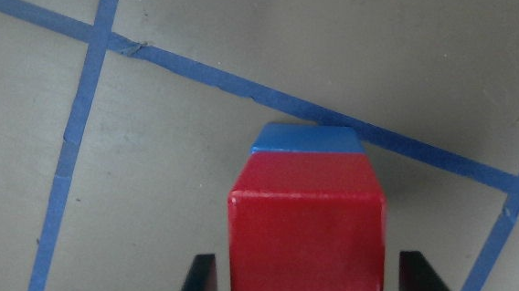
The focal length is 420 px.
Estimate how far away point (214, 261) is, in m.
0.15
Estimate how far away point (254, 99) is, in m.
0.23
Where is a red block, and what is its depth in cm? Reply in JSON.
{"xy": [306, 211], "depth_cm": 13.3}
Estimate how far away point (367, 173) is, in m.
0.15
